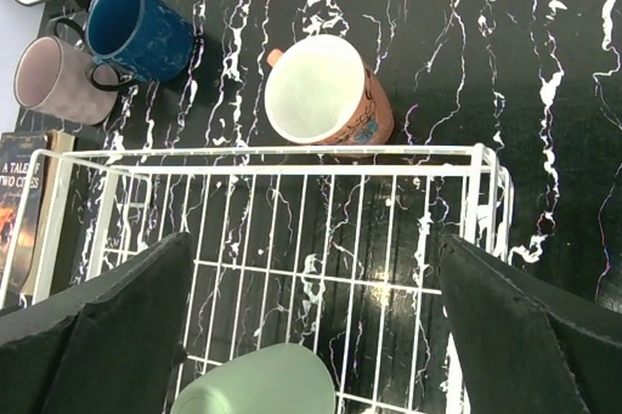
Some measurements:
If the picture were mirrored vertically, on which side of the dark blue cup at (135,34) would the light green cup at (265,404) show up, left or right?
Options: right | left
right
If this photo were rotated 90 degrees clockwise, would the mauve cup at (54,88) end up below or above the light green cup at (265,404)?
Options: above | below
above
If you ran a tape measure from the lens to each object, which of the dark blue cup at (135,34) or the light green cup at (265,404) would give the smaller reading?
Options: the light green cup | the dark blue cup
the light green cup
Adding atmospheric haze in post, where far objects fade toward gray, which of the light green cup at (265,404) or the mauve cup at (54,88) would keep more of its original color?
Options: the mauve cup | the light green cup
the light green cup
